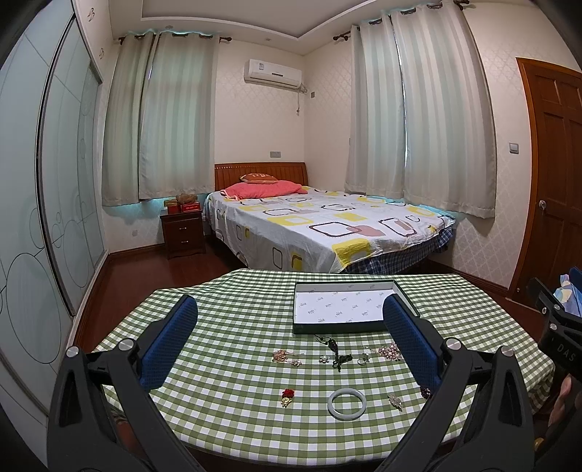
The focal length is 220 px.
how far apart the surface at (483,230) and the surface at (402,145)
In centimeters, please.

111.1cm

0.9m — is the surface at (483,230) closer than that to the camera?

No

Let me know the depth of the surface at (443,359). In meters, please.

0.062m

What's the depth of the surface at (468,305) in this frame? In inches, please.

21.1in

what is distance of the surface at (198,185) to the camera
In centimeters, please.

243.1cm

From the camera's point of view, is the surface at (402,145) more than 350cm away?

No

